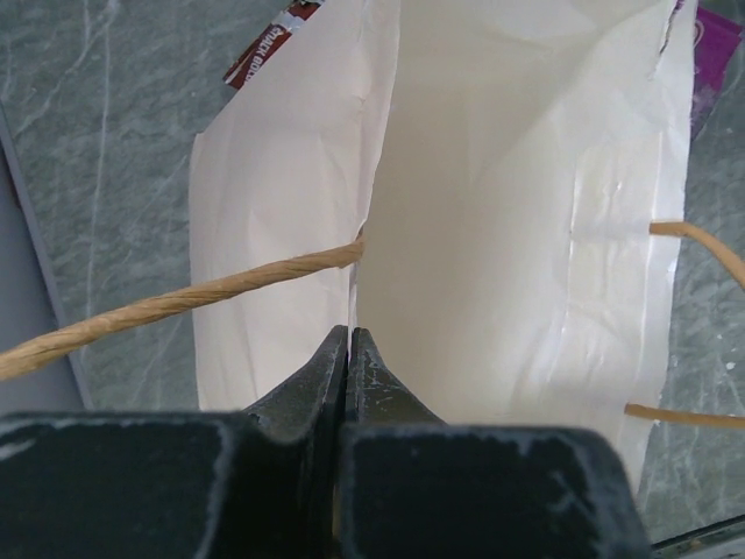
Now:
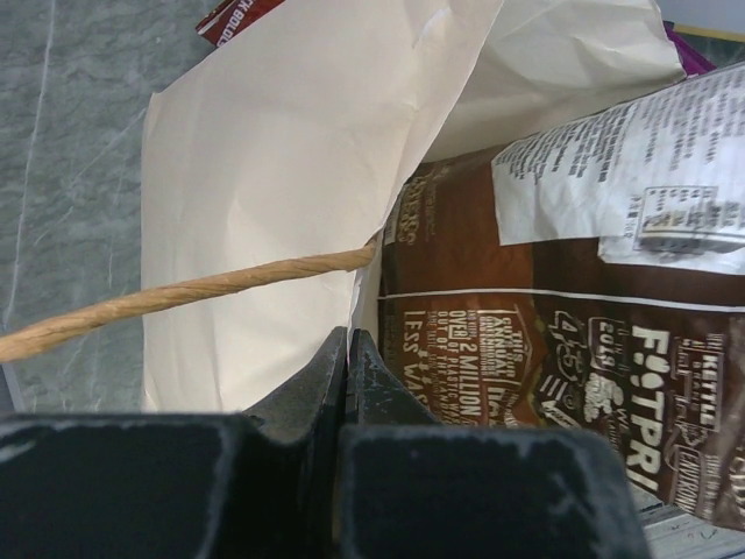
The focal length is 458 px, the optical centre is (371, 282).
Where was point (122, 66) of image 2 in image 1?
[165, 122]
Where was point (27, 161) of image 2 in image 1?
[93, 214]
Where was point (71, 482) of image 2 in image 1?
on the gripper
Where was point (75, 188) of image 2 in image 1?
[132, 233]
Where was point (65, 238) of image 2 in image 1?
[127, 278]
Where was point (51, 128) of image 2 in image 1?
[110, 184]
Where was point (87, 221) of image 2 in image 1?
[144, 261]
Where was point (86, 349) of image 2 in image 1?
[150, 378]
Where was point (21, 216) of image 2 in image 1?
[90, 262]
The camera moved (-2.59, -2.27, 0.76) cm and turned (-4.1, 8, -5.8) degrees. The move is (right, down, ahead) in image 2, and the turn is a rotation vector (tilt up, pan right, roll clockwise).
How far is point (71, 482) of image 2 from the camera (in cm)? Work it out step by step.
In image 1: it moves with the camera, so can't triangulate
Depth ≈ 3.1 cm
